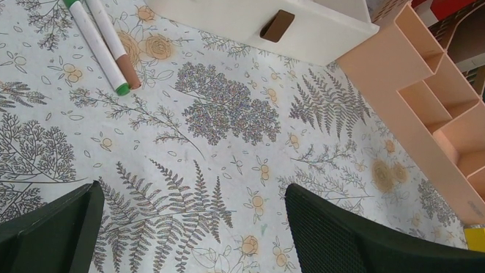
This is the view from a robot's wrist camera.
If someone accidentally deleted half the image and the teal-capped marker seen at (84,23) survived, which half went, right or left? Right
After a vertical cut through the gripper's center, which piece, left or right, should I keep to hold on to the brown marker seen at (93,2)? Left
